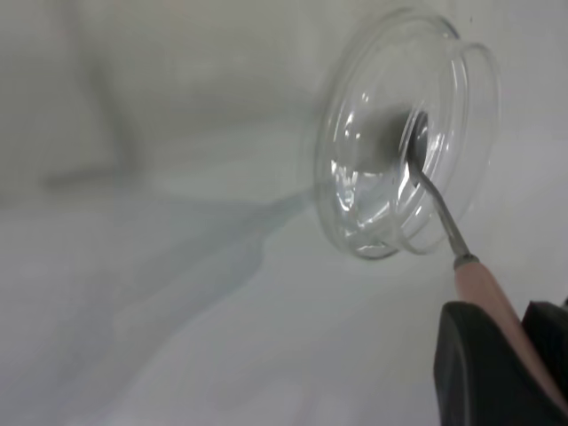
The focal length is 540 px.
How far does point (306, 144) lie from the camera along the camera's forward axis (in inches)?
6.78

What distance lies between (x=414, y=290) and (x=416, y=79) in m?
0.108

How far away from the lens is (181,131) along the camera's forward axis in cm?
13.5

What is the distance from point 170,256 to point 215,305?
0.026 m

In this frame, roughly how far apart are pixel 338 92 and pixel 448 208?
118mm

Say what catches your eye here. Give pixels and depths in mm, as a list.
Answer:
- spoon (445, 214): 262 mm
- lid (470, 80): 246 mm

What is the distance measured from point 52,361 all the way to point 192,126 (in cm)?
6.4

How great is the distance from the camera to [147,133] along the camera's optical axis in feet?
0.420

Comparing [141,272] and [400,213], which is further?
[400,213]

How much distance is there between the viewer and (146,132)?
0.419 ft

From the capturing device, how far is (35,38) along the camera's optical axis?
10.4 cm

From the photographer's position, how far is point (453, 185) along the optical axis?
0.264 metres

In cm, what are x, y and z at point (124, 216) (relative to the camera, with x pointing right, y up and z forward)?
(-3.9, 0.1, 12.9)

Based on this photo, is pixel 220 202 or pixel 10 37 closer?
pixel 10 37

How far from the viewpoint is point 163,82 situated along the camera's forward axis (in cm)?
12.8

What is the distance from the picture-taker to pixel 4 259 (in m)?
0.111

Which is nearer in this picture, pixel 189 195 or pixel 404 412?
pixel 189 195

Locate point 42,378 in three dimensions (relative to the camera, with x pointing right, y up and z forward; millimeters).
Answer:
(-56, -36, 125)
